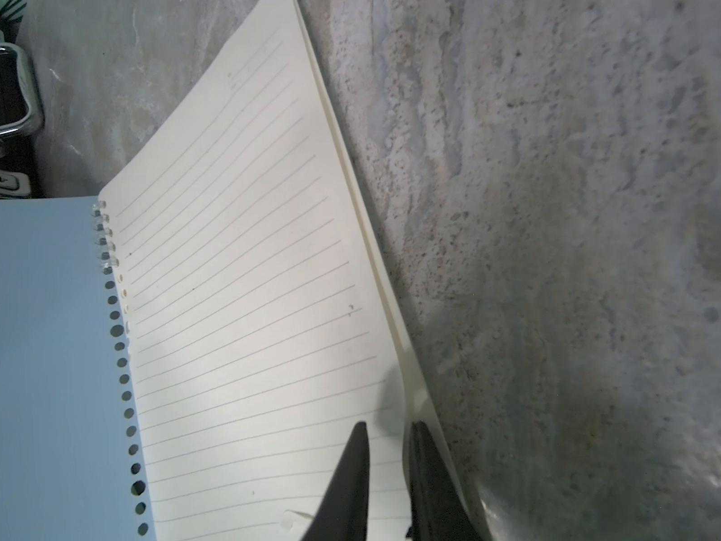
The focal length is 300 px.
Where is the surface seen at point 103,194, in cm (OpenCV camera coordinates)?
(-18.1, -5.0, 23.0)

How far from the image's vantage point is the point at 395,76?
0.106 meters

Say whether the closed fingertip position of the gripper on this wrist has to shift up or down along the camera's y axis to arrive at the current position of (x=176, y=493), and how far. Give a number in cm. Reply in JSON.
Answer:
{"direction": "down", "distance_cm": 6.4}

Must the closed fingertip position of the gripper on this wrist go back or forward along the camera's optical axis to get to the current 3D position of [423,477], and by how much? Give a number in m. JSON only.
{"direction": "back", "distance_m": 0.024}

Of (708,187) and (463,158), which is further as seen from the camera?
(463,158)

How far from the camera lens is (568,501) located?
0.257ft

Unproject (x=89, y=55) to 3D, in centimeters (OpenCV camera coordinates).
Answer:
(-20.7, -15.4, 25.0)

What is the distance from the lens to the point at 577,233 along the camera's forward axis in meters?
0.077

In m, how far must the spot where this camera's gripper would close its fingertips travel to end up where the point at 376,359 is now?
0.024

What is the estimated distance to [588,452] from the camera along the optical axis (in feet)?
0.249

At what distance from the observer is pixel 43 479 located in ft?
0.582

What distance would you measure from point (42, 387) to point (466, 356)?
0.776 feet

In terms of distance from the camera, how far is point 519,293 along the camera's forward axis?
85 mm

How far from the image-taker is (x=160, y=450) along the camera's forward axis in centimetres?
18.6

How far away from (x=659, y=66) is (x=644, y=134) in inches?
0.61

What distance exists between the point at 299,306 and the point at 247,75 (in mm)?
105

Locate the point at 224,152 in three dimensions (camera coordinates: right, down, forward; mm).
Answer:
(-67, -55, 156)

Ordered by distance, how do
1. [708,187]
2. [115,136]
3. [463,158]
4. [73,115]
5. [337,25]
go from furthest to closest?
[73,115], [115,136], [337,25], [463,158], [708,187]

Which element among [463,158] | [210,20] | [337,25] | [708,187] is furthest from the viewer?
[210,20]

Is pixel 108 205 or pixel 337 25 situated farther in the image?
pixel 108 205

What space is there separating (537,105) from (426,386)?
8.6 cm

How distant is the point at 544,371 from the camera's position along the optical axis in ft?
0.268

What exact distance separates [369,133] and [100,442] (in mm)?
223

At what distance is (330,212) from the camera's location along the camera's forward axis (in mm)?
120

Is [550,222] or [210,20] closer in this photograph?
[550,222]

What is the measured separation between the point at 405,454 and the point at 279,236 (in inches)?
3.64

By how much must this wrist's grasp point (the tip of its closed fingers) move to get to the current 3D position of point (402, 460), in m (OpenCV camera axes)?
(0.006, 0.011, 0.009)
